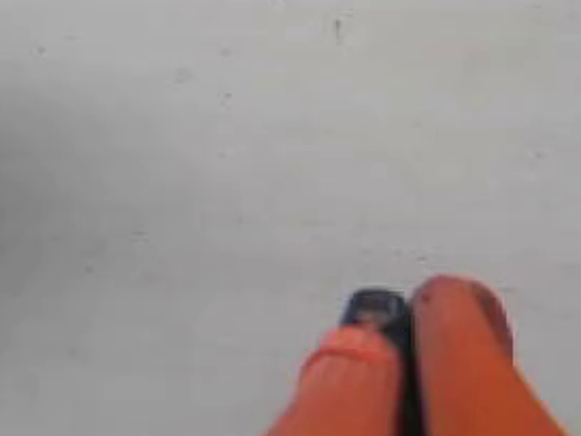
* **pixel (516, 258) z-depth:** 386 millimeters
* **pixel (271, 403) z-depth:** 350 millimeters
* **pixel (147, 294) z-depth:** 394 millimeters
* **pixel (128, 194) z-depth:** 441 millimeters
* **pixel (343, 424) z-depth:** 88 millimeters
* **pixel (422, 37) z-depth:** 511 millimeters
